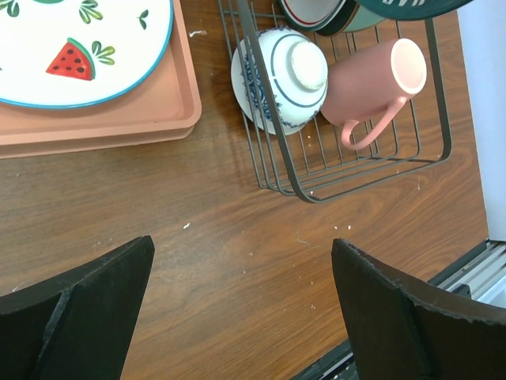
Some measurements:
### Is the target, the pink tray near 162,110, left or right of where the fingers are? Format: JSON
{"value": "left"}

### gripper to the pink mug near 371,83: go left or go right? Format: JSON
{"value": "right"}

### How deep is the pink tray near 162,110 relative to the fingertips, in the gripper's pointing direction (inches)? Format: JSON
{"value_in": 6.8}

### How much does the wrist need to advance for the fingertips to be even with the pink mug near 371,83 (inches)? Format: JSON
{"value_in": 8.8}

